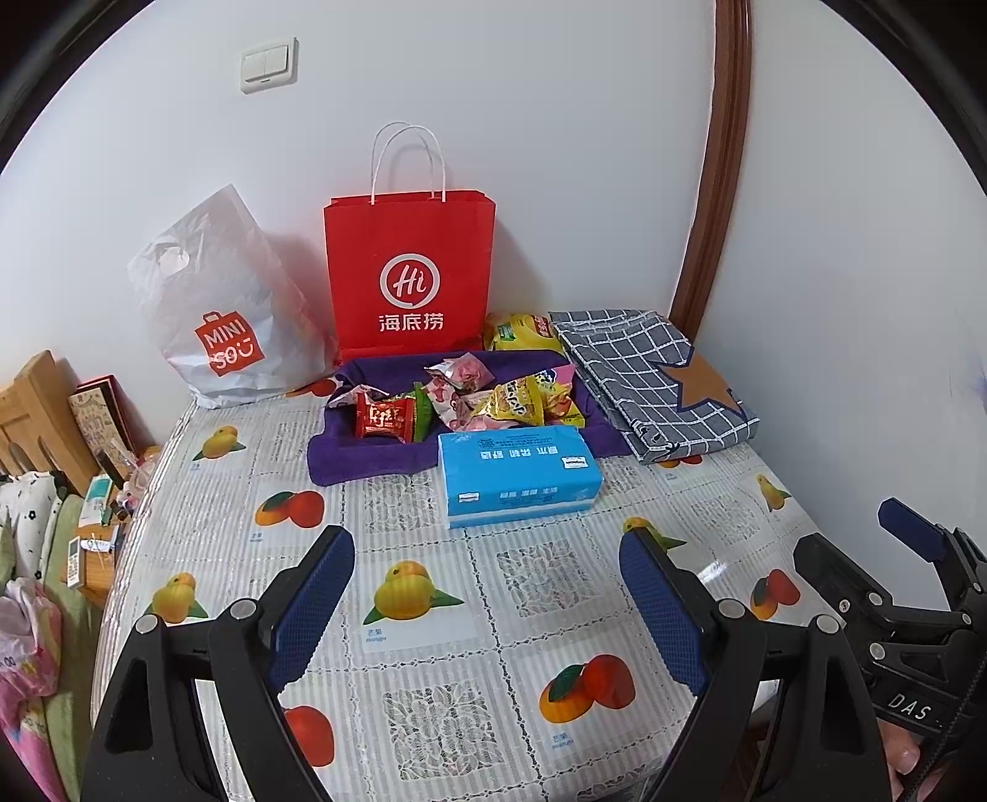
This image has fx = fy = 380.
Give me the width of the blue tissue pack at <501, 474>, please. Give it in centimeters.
9.3 cm
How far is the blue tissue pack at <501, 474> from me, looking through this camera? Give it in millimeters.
350 mm
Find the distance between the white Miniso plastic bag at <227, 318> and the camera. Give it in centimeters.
40.5 cm
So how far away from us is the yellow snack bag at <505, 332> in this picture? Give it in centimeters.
61.4 cm
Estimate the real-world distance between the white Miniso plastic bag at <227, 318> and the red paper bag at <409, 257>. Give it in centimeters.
26.3 cm
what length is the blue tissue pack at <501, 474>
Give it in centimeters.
15.1 cm
